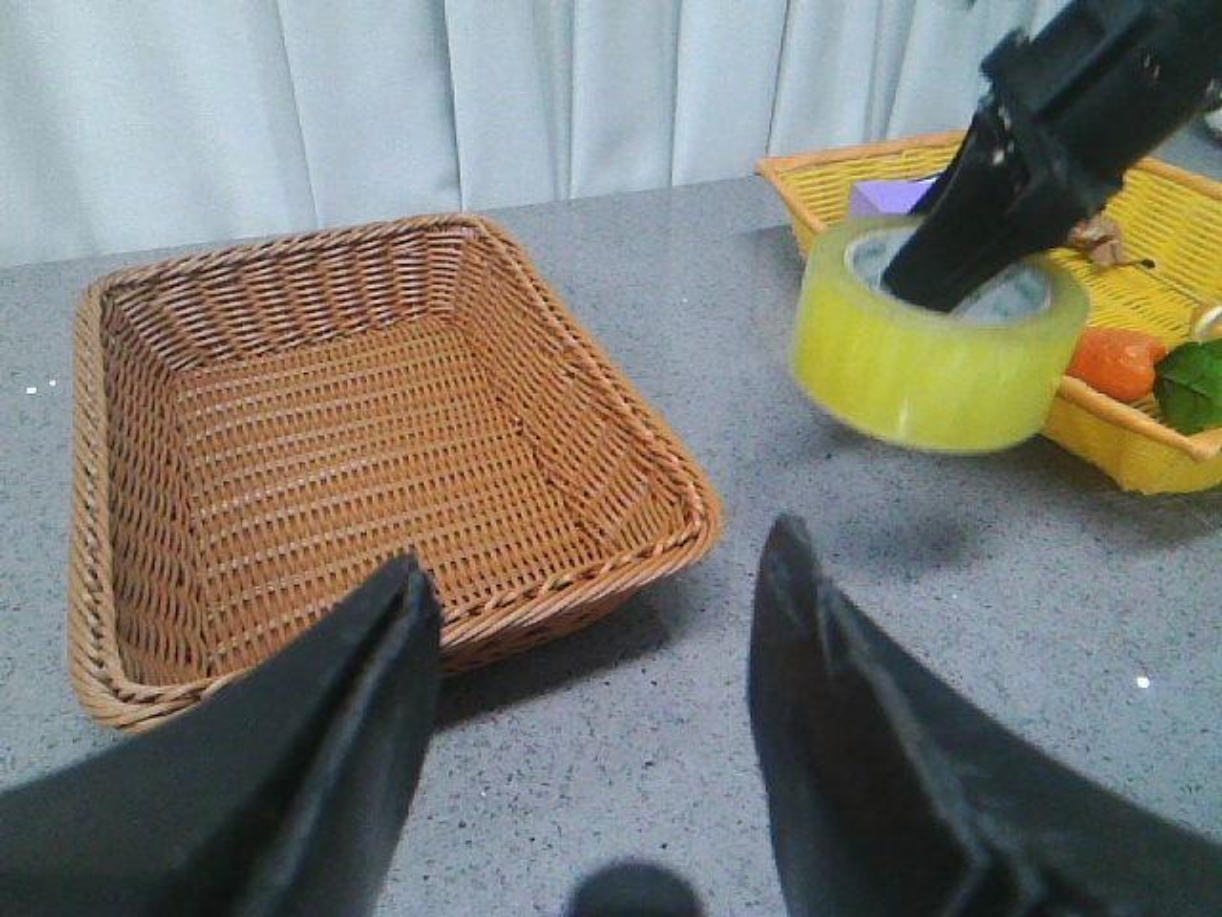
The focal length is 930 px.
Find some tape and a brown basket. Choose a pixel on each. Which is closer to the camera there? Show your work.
Tape: at (961, 381), depth: about 34.2 cm
Brown basket: at (312, 405), depth: about 52.9 cm
Depths: 34.2 < 52.9
Closer: tape
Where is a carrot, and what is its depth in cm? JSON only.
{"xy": [1114, 362], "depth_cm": 51.3}
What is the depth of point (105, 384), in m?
0.453
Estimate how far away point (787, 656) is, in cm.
10.7
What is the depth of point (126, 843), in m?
0.060
